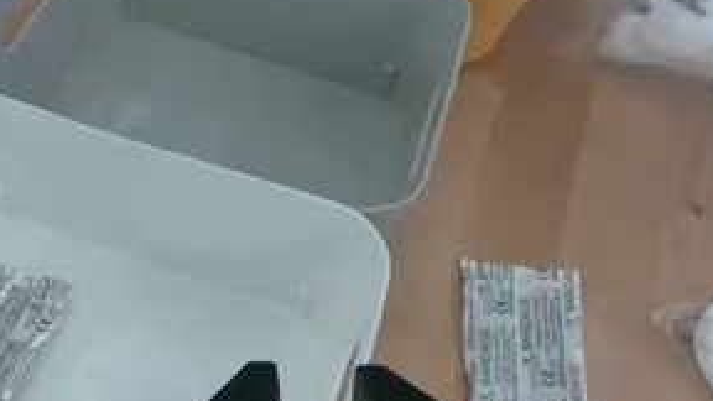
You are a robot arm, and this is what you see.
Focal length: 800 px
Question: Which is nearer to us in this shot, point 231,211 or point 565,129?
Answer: point 231,211

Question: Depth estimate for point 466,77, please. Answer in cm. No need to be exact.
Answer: 46

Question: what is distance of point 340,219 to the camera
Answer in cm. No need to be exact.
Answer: 30

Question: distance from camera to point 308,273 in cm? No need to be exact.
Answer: 33

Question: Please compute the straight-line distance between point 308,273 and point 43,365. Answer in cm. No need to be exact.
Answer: 12

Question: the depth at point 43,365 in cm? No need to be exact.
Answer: 32

